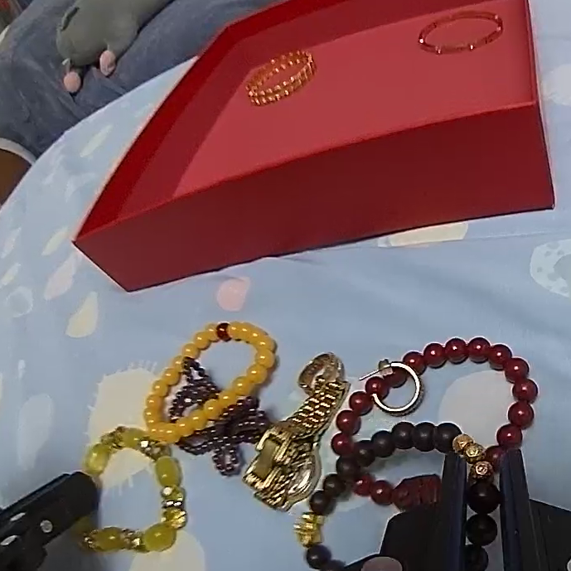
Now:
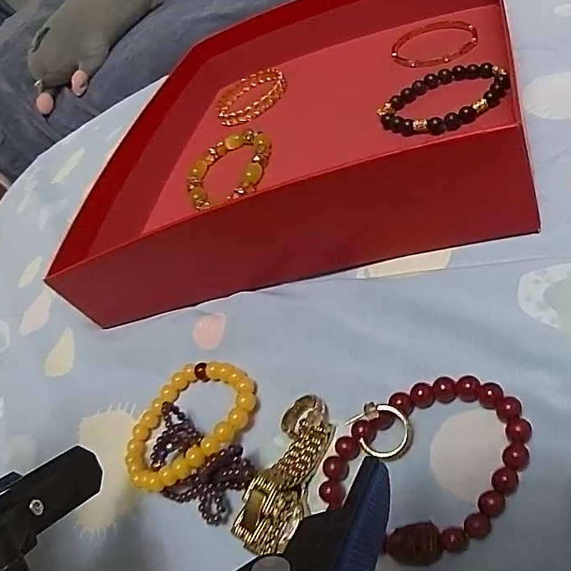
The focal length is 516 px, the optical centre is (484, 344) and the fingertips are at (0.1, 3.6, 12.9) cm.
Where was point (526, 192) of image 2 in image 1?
[541, 169]
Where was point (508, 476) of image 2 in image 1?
[512, 433]
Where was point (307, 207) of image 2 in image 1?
[333, 175]
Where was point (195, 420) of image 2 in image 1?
[214, 377]
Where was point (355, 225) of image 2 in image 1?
[377, 196]
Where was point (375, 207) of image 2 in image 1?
[397, 178]
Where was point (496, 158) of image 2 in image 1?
[513, 135]
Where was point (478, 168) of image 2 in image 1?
[496, 144]
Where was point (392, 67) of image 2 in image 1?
[418, 53]
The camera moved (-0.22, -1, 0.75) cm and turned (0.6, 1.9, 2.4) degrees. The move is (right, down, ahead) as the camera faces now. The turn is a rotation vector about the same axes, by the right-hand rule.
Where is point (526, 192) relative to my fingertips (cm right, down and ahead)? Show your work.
Match in image 1: (541, 169)
Lens distortion: too large to triangulate
Estimated depth ~ 17.0 cm
Right of the camera ~ 1.4 cm
Down from the camera ~ -5.2 cm
Offset = (right, down, depth) - fingertips = (1.4, -5.2, 17.0) - (0.1, 3.6, 12.9) = (1.3, -8.8, 4.1) cm
Is that point where the fingertips would close? no
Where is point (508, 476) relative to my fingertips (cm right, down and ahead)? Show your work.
Match in image 1: (512, 433)
Lens distortion: too large to triangulate
Estimated depth ~ 14.4 cm
Right of the camera = (x - centre x) * depth / focal length = (508 - 484) * 14.4 / 516 = 0.7 cm
Down from the camera = (y - centre y) * depth / focal length = (476 - 344) * 14.4 / 516 = 3.7 cm
Offset = (right, down, depth) - fingertips = (0.7, 3.7, 14.4) - (0.1, 3.6, 12.9) = (0.6, 0.1, 1.5) cm
Is that point where the fingertips would close? maybe
